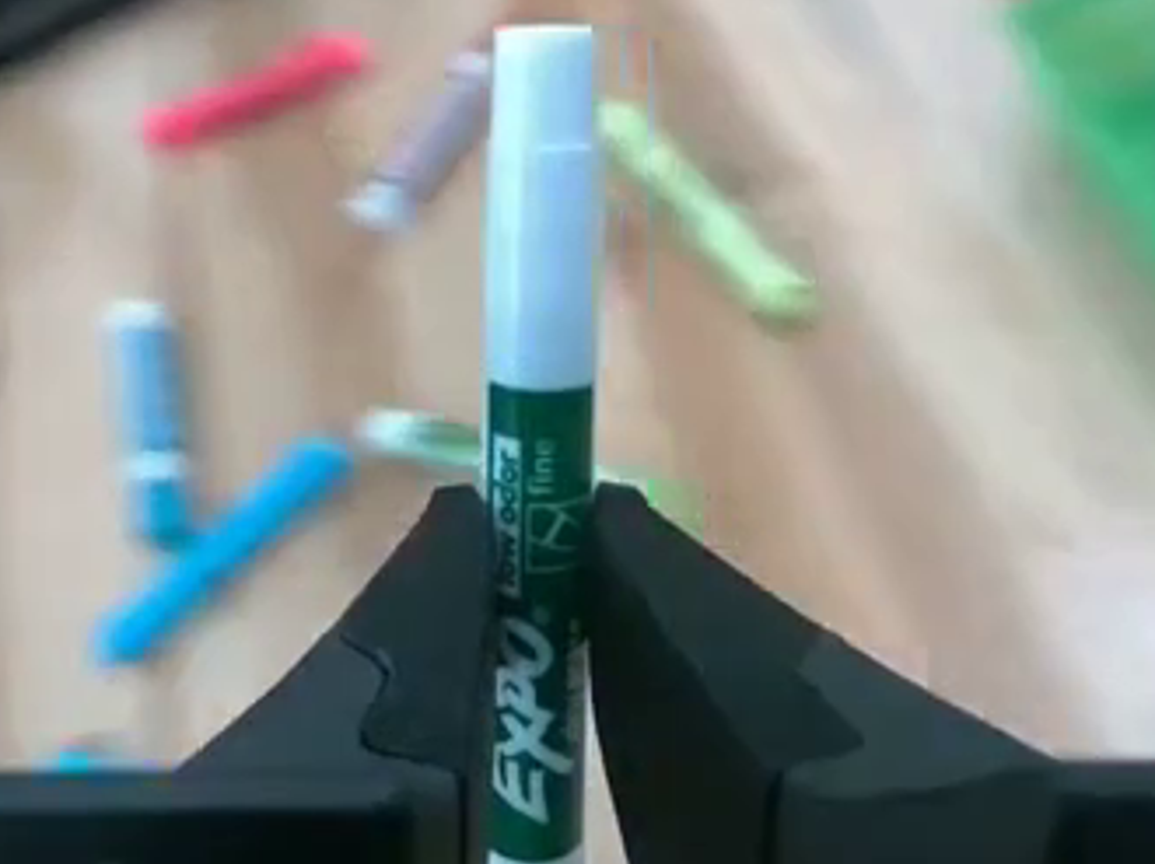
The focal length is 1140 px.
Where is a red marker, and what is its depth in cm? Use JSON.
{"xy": [327, 57], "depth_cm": 55.1}
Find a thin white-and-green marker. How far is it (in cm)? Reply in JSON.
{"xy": [544, 152], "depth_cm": 9.2}
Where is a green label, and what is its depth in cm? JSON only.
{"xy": [537, 425], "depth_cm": 9.5}
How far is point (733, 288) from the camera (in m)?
0.421
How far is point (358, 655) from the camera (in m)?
0.072
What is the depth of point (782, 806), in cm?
5.8
